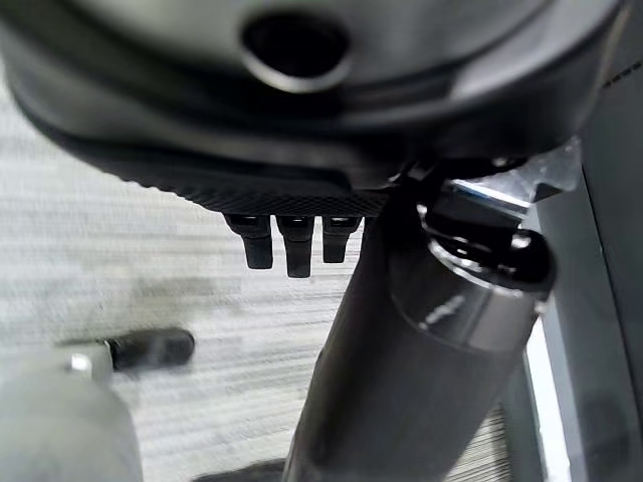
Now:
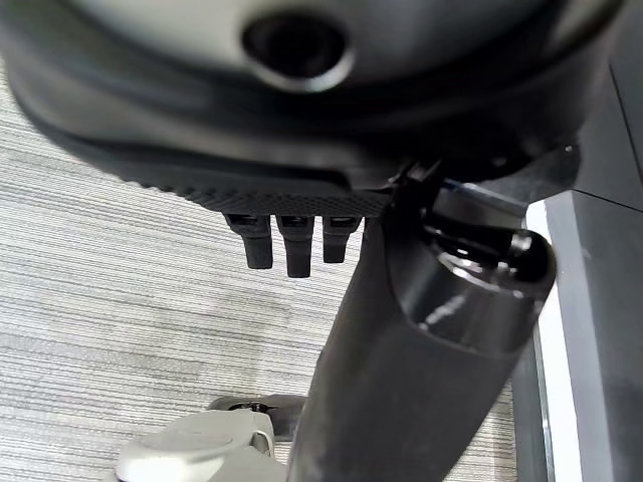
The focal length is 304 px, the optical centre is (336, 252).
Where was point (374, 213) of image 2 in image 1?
on the gripper
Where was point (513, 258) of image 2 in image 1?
on the gripper
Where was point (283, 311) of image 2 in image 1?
hidden
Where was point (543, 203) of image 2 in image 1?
hidden
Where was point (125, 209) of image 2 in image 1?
hidden
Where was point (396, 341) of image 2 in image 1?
on the gripper
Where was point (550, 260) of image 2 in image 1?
on the gripper
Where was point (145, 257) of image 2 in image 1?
[157, 196]
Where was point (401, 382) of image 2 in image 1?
on the gripper
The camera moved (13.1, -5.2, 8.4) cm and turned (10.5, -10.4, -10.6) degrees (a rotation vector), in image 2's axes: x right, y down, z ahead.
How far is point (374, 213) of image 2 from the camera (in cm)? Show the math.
Match in image 1: it moves with the camera, so can't triangulate
Depth by eye ≈ 8.4 cm
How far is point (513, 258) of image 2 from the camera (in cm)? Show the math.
Match in image 1: it moves with the camera, so can't triangulate
Depth by eye ≈ 6.6 cm
